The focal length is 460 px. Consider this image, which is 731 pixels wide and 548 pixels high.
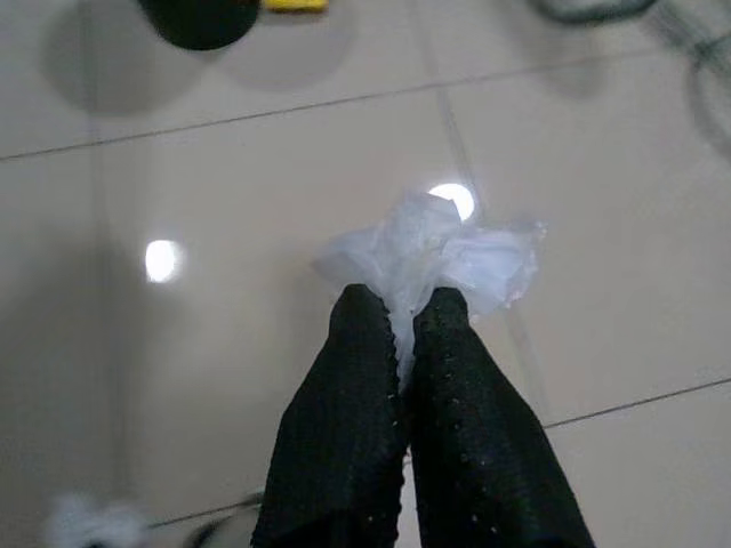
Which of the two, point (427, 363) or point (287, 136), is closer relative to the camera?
point (427, 363)

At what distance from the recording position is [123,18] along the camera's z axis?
34.58 inches

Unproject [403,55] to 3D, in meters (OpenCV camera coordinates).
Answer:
(0.076, -0.405, 0.866)

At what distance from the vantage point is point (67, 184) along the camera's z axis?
0.793m

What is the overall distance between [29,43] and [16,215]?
338mm

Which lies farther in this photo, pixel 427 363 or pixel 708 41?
pixel 708 41

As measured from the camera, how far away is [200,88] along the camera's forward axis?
84.4 centimetres

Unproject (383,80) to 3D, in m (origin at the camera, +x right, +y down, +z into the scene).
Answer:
(0.036, -0.350, 0.850)

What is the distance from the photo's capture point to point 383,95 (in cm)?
84.1

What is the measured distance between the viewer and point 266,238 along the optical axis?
0.768m

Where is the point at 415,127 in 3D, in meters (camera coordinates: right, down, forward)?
(0.092, -0.255, 0.824)

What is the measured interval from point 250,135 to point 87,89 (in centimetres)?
31.6

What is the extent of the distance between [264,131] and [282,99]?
2.84 inches

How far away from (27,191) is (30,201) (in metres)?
0.020

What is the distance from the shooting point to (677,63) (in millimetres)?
885

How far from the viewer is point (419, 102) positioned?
0.838 m

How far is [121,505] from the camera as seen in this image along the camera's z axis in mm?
624

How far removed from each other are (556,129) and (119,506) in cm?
92.0

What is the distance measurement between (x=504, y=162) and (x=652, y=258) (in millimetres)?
303

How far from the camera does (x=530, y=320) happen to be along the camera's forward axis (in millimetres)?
738
